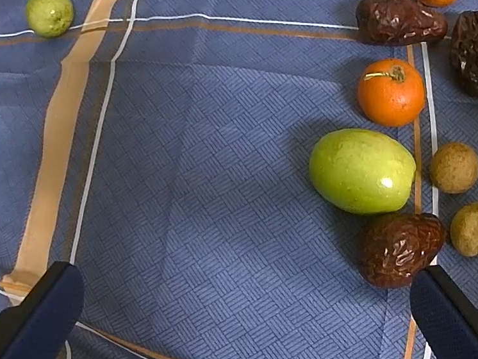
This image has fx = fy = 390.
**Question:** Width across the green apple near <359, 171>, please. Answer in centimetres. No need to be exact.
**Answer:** That'd be about 5 centimetres.

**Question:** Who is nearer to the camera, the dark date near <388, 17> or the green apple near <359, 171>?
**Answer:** The nearer one is the green apple.

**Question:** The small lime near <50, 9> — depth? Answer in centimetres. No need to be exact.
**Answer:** Estimated at 26 centimetres.

